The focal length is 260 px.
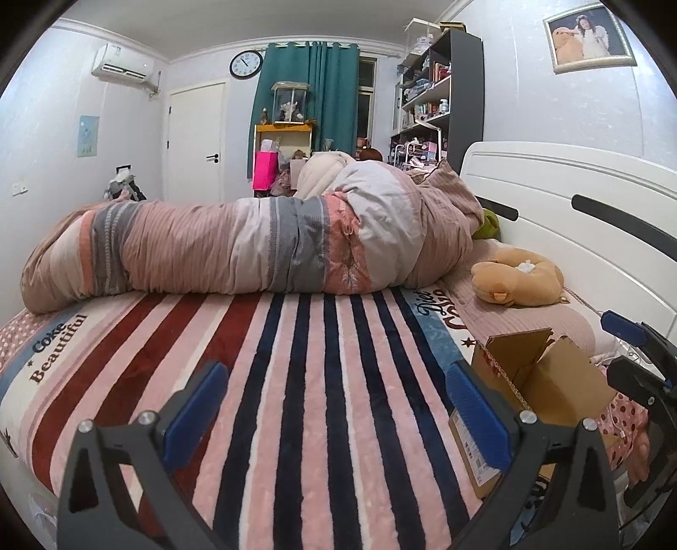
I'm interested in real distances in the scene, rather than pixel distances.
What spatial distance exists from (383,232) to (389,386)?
36.8 cm

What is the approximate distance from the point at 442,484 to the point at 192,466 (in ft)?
1.094

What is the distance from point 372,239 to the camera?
0.632 m

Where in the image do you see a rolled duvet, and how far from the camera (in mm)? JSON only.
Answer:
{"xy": [262, 250], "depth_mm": 611}

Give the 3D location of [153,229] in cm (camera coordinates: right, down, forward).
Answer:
(-47.4, -14.6, 53.5)

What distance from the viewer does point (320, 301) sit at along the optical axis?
0.695 m

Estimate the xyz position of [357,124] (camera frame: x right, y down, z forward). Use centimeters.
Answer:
(24.1, -192.6, 264.5)

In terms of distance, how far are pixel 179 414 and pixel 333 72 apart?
323.4 cm

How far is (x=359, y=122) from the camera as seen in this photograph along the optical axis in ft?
8.663

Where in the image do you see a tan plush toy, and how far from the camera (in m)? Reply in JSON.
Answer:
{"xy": [516, 277], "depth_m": 0.535}

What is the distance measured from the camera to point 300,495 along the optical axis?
23.9cm

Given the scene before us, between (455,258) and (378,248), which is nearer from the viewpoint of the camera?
(378,248)

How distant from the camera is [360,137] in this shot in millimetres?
2725

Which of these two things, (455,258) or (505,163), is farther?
(505,163)

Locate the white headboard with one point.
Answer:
[571, 203]

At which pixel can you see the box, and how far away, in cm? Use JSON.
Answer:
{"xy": [538, 381], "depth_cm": 29.8}

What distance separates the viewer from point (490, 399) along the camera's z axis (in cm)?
7.6

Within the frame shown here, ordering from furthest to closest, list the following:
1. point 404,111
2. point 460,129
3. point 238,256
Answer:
point 404,111
point 460,129
point 238,256

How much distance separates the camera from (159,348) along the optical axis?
0.436 meters

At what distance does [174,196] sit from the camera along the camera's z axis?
2.774 m

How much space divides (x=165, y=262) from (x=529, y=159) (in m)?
1.365
